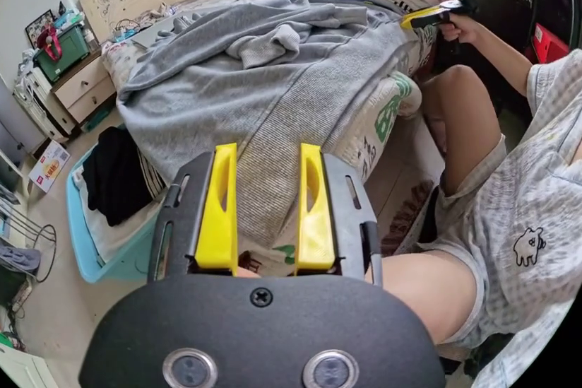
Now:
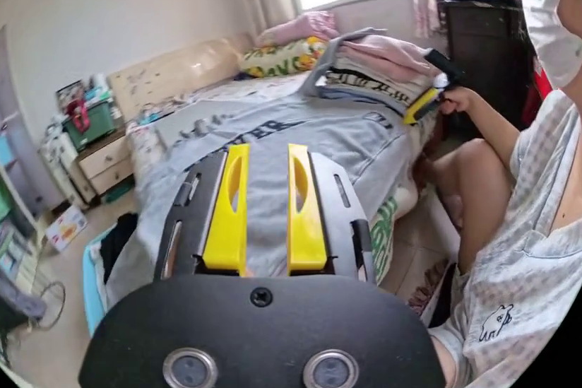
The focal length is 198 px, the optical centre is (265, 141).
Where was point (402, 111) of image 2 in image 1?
[404, 16]
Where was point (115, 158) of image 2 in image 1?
[91, 82]
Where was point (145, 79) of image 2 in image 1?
out of view
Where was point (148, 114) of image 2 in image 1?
[124, 30]
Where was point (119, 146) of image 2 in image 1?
[94, 68]
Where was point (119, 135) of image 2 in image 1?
[93, 57]
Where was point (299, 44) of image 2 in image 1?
out of view
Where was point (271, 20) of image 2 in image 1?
out of view
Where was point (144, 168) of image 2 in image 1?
[124, 74]
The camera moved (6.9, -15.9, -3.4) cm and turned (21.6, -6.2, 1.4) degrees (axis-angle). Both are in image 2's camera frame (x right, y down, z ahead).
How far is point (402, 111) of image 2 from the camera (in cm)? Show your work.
In image 1: (404, 16)
Lens distortion: too large to triangulate
Depth by eye: about 80.8 cm
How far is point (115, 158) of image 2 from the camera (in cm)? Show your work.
In image 1: (91, 82)
Lens distortion: too large to triangulate
Depth by eye: about 242.2 cm
